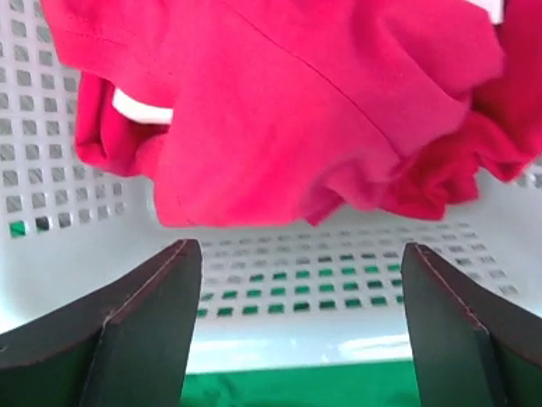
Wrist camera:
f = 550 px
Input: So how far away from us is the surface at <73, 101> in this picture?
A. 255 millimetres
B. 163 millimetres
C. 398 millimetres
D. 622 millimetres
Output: A
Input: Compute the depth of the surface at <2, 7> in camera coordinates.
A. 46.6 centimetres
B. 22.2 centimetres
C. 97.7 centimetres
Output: B
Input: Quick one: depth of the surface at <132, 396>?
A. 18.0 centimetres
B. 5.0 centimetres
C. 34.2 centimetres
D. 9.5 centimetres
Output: D
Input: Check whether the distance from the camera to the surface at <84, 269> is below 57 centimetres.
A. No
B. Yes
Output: B
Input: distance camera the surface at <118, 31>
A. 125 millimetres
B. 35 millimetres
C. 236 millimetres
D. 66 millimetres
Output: C
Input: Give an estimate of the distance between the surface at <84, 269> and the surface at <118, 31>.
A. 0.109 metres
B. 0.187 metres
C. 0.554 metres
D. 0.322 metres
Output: A
